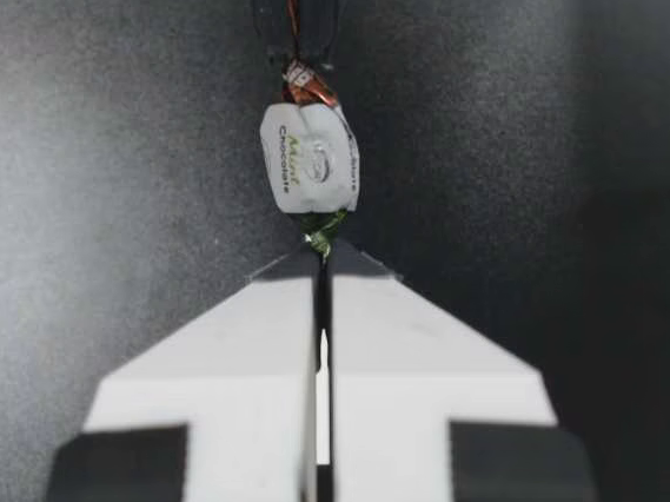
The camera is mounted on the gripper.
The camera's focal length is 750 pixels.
**Question:** Give me the depth of the spot at (111, 46). Give it in millimetres.
**Answer:** 365

**Question:** Please report the distance between the lens and the spot at (618, 133). Give it in millimetres.
**Answer:** 361

**Question:** What is the depth value of the spot at (522, 124) (millimetres)?
**Answer:** 361

**Question:** How far are the spot at (579, 123) and the spot at (618, 133) from each other (millimetres)?
**Answer:** 19

**Question:** How far does the camera sit from the spot at (157, 107) (millimetres)?
**Answer:** 360

